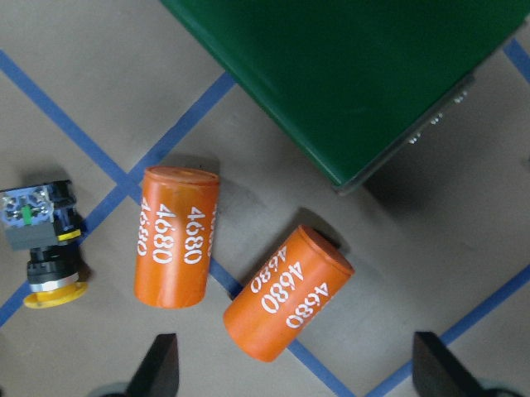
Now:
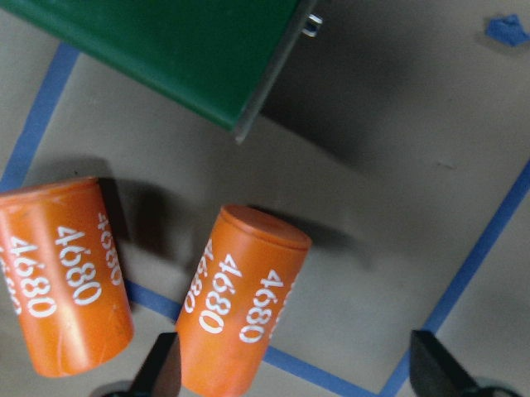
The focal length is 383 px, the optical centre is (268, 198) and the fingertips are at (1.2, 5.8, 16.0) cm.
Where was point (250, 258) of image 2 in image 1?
[312, 269]
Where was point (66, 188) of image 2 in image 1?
[205, 182]
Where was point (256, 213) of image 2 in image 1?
[320, 237]
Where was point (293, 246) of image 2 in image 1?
[342, 270]
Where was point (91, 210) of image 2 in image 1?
[212, 200]
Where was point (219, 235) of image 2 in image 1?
[293, 245]
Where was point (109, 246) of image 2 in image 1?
[213, 228]
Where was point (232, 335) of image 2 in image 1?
[281, 318]
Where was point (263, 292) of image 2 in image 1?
[313, 296]
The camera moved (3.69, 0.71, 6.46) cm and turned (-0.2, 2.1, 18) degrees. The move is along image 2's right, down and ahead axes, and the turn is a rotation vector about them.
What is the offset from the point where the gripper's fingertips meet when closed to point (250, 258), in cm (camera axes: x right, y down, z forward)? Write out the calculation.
In image 1: (312, 269)
Lens distortion: small
Corrected for the turn = (312, 269) rotated by (0.2, -2.1, -18) degrees = (317, 253)
Shift in x = 317 - 250 = 67 px
Pixels from centre = 317 - 268 = 49 px
Depth = (focal length * move right - pixels from centre * move ahead) / shift = (383 * 3.69 - 49 * 6.46) / 67 = (1413.27 - 316.54) / 67 = 1096.73 / 67 = 16.4 cm
Right of the camera = (x - centre x) * depth / focal length = (250 - 268) * 16.4 / 383 = -0.8 cm
Down from the camera = (y - centre y) * depth / focal length = (258 - 198) * 16.4 / 383 = 2.6 cm
Offset = (right, down, depth) - fingertips = (-0.8, 2.6, 16.4) - (1.2, 5.8, 16.0) = (-2.0, -3.2, 0.4) cm
Between the fingers? no
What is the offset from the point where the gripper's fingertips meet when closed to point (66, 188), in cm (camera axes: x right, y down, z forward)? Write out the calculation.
In image 1: (205, 182)
Lens distortion: small
Corrected for the turn = (205, 182) rotated by (0.2, -2.1, -18) degrees = (189, 203)
Shift in x = 189 - 66 = 123 px
Pixels from centre = 189 - 268 = -79 px
Depth = (focal length * move right - pixels from centre * move ahead) / shift = (383 * 3.69 - (-79) * 6.46) / 123 = (1413.27 - (-510.34)) / 123 = 1923.61 / 123 = 15.6 cm
Right of the camera = (x - centre x) * depth / focal length = (66 - 268) * 15.6 / 383 = -8.2 cm
Down from the camera = (y - centre y) * depth / focal length = (188 - 198) * 15.6 / 383 = -0.4 cm
Offset = (right, down, depth) - fingertips = (-8.2, -0.4, 15.6) - (1.2, 5.8, 16.0) = (-9.4, -6.2, -0.4) cm
Between the fingers? no
